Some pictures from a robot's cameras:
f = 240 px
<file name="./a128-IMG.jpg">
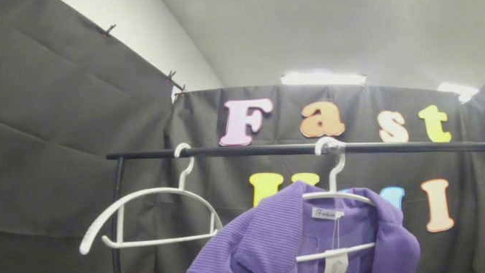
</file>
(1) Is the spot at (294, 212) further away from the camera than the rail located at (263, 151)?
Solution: no
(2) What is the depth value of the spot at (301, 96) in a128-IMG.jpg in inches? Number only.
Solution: 51.0
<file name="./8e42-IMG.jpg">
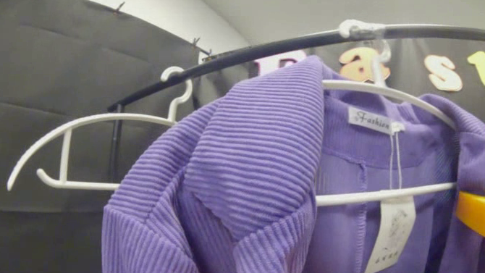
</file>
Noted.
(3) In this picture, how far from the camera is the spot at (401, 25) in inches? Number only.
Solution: 7.1
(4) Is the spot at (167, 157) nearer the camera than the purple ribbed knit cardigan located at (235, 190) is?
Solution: no
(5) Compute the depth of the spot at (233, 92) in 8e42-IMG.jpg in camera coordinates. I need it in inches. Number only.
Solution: 5.7
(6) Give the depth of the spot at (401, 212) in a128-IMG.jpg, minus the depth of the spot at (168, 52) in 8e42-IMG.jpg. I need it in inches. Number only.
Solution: -37.8
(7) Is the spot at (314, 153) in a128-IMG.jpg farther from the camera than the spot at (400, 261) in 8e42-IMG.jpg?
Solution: yes
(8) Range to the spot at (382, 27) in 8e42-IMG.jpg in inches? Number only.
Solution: 7.4
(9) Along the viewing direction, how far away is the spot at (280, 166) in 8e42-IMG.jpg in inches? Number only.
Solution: 4.2
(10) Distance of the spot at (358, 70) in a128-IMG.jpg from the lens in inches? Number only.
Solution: 105.6
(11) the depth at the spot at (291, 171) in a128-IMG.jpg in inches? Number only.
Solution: 41.6
